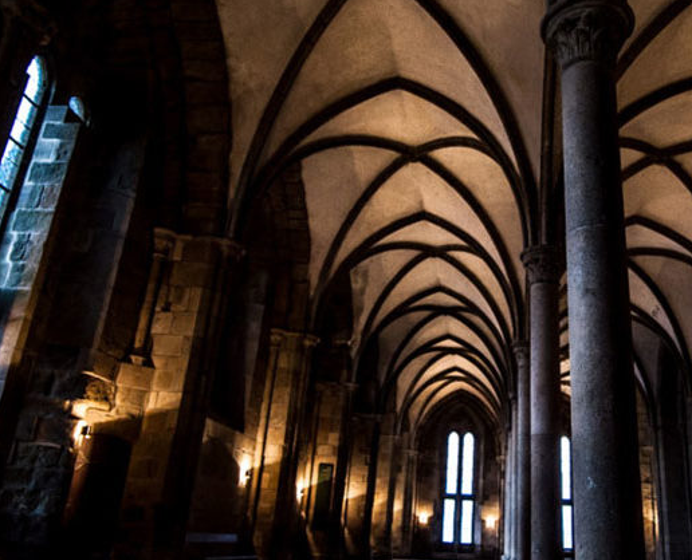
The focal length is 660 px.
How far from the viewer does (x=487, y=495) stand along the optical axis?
37411 mm

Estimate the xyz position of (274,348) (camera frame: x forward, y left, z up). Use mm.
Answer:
(15823, 1641, -1627)

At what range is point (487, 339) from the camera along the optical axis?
77.9ft

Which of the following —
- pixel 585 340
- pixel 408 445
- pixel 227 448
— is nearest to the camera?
pixel 585 340

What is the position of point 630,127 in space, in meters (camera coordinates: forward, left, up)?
(12.16, -5.48, 2.92)

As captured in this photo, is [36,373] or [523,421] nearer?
[36,373]

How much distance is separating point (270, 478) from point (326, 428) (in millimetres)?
4646

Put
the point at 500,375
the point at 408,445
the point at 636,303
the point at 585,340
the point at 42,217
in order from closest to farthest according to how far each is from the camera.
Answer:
the point at 585,340, the point at 42,217, the point at 636,303, the point at 500,375, the point at 408,445

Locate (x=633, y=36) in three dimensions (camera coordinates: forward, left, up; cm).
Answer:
(949, -433, 366)

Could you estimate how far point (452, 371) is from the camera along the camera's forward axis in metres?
32.8

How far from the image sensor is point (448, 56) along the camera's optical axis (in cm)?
1132

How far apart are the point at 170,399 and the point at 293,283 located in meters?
6.19

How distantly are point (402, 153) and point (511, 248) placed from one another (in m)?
3.46

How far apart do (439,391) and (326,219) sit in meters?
22.6

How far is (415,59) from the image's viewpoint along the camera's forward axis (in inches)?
465

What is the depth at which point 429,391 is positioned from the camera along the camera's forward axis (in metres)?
35.2

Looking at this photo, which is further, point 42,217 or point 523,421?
point 523,421

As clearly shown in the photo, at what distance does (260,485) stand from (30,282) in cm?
752

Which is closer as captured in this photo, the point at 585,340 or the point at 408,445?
the point at 585,340

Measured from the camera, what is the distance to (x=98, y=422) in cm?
1010

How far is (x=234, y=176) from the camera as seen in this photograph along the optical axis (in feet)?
38.4

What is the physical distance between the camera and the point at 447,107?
12191 millimetres

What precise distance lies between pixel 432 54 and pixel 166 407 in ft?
24.1
